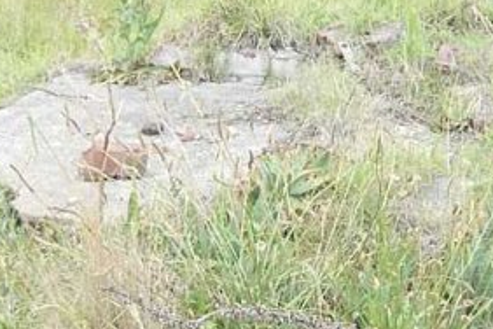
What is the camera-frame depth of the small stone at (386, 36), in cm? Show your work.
Edges: (365, 45), (404, 26)
True span across the view ≈ 19.8 cm
Span in the image = √((404 - 365)² + (45 - 26)²) = 43 px
Focal length ≈ 850 px
Distance from the camera = focal length × true span / span in the image = 850 × 19.8 / 43 = 391.4 cm
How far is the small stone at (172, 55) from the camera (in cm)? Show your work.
Edges: (150, 57), (189, 60)
True span across the view ≈ 17.2 cm
Span in the image = √((189 - 150)² + (60 - 57)²) = 39 px
Distance from the camera = focal length × true span / span in the image = 850 × 17.2 / 39 = 374.9 cm
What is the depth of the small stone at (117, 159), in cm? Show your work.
Edges: (78, 162), (147, 162)
True span across the view ≈ 22.3 cm
Span in the image = 147 - 78 = 69 px
Distance from the camera = focal length × true span / span in the image = 850 × 22.3 / 69 = 274.7 cm
